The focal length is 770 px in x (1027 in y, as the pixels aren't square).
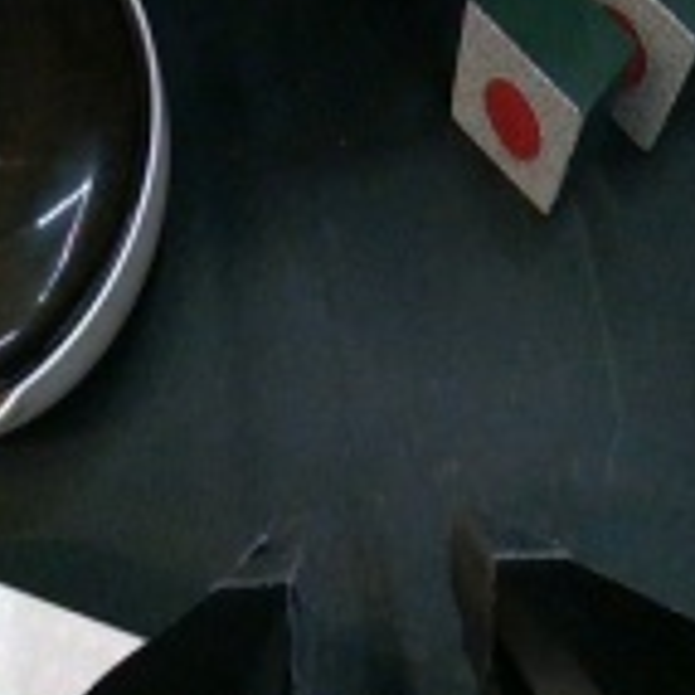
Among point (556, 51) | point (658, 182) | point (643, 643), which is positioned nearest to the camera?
point (643, 643)

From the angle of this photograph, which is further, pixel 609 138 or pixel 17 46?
pixel 609 138

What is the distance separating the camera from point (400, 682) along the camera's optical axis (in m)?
0.18

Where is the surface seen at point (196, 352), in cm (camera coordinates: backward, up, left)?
(-20.5, -0.1, 4.0)

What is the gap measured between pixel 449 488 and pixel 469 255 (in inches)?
1.93

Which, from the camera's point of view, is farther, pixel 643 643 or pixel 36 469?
pixel 36 469

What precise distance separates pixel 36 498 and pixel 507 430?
12.3 centimetres

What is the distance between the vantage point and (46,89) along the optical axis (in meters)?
0.19

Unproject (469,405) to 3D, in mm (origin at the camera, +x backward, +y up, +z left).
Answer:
(-199, -12, -32)

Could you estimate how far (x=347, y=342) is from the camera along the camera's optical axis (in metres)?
0.20

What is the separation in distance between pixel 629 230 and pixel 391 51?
78 millimetres

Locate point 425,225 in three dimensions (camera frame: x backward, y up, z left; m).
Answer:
(-0.213, 0.025, -0.021)

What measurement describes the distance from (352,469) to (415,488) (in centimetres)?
1.7

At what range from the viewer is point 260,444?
0.649ft

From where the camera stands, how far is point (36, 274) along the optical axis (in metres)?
0.18

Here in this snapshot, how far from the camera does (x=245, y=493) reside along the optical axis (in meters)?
0.20

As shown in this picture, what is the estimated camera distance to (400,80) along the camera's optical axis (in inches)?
8.90

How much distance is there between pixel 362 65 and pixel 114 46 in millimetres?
71

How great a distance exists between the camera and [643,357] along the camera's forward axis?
20.0 cm

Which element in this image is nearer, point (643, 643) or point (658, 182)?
point (643, 643)

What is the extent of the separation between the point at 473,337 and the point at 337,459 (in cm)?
4.4

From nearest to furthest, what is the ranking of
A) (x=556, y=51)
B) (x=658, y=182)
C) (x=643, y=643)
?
(x=643, y=643) → (x=556, y=51) → (x=658, y=182)

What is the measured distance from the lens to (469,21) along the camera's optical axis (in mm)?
192
